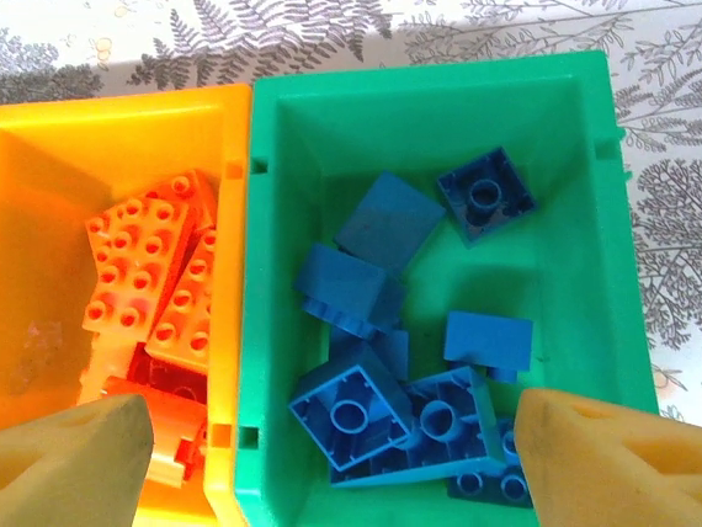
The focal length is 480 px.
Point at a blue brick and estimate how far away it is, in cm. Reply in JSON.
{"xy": [350, 403], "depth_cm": 17.4}
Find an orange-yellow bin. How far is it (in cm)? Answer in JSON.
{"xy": [54, 163], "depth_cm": 22.3}
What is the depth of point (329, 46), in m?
0.264
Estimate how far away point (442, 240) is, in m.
0.225
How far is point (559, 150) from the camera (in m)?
0.173
